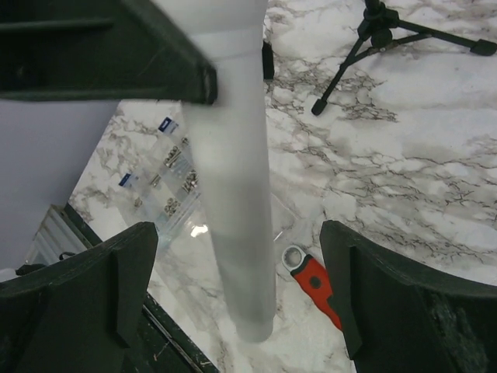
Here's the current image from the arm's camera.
The axial distance from the jaws to the stand located at (380, 19) is 0.264 m.
Laterally, the red-handled wrench lies away from the gripper tips by 0.070 m right.
The off-center distance of the stand located at (380, 19) from the gripper centerline is 0.148 m right.
